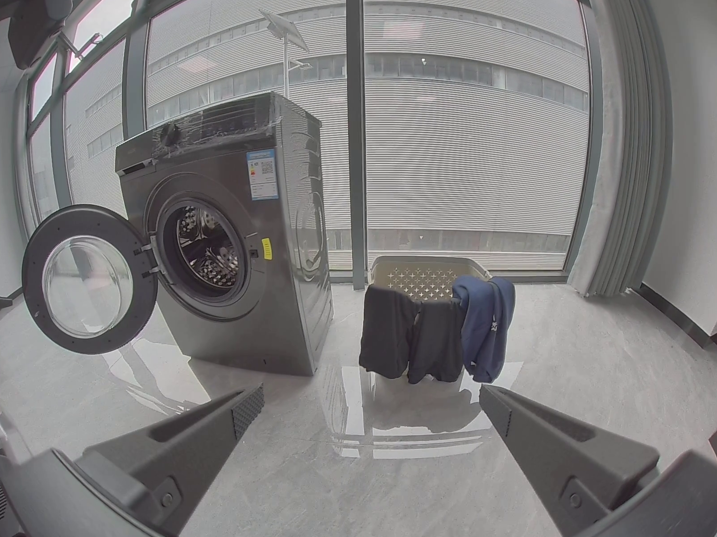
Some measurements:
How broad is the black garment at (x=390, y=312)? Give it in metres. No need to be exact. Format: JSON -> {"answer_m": 0.14}
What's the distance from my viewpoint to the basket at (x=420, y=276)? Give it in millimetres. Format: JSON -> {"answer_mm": 850}
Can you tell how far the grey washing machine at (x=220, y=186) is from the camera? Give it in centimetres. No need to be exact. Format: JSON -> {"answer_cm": 48}
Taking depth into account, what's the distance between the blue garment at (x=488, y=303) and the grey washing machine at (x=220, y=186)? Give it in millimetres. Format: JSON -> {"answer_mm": 729}
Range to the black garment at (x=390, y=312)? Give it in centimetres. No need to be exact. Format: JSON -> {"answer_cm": 60}
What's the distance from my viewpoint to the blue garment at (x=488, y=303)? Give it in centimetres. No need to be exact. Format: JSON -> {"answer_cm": 56}
